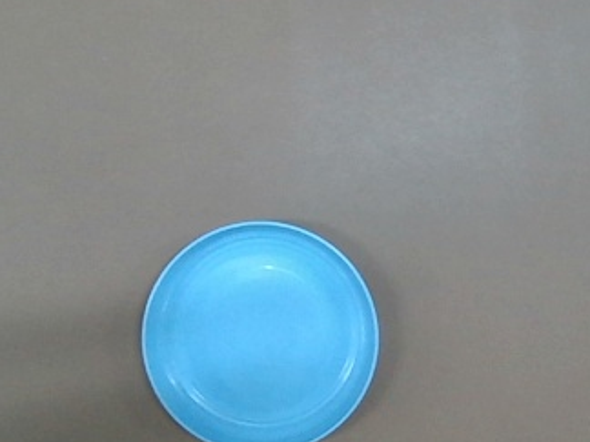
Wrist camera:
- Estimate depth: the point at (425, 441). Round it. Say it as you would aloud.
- Sixty-one centimetres.
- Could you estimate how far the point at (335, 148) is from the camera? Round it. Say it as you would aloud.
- Sixty-one centimetres.
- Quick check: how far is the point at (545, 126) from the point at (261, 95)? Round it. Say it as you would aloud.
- Twenty-five centimetres.
